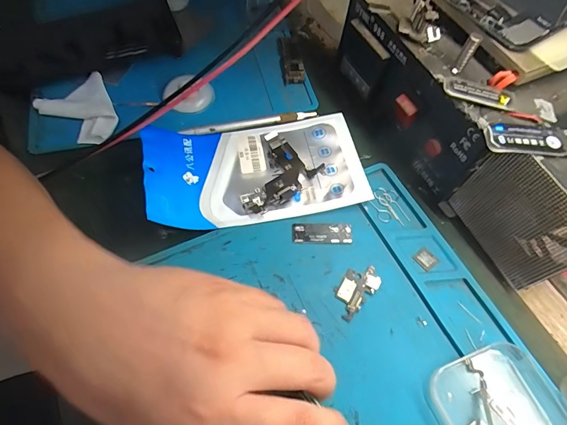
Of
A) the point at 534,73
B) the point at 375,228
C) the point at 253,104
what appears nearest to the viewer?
the point at 534,73

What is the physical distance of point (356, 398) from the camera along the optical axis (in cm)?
23.4

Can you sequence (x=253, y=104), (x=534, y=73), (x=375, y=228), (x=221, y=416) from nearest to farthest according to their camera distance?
(x=221, y=416)
(x=534, y=73)
(x=375, y=228)
(x=253, y=104)

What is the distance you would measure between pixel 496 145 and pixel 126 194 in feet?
0.872

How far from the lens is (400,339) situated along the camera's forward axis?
25.1 cm

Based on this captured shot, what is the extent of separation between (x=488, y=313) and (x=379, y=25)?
218mm

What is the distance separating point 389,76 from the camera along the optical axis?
0.286m

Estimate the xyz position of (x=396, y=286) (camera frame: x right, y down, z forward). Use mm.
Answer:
(78, 51, 266)

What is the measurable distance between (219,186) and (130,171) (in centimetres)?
7.6

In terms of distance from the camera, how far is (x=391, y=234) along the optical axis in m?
0.283

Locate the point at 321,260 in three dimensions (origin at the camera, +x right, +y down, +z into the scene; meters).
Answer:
(0.027, 0.034, 0.272)

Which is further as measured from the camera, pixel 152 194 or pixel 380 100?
pixel 380 100

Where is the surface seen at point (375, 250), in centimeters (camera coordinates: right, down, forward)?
(6.6, 2.8, 27.6)

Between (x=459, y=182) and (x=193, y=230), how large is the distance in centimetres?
19.2

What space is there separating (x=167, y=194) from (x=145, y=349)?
135mm

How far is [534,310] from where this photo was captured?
272 mm

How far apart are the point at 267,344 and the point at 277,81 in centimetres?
24.7

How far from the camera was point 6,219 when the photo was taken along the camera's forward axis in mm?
198

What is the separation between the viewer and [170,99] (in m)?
0.270

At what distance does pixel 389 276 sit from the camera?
10.56 inches

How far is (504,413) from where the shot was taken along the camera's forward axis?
229 mm

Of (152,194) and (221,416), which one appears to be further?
(152,194)
